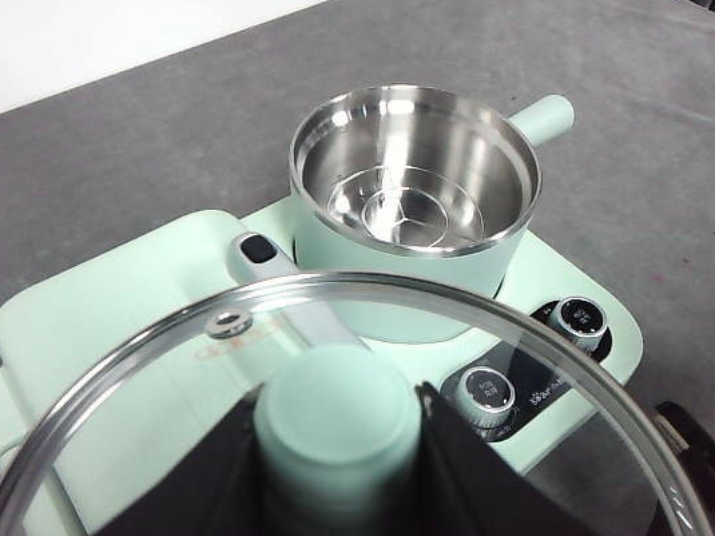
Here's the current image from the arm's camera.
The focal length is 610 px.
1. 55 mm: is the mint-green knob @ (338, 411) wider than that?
no
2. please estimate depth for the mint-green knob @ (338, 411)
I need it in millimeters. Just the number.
104
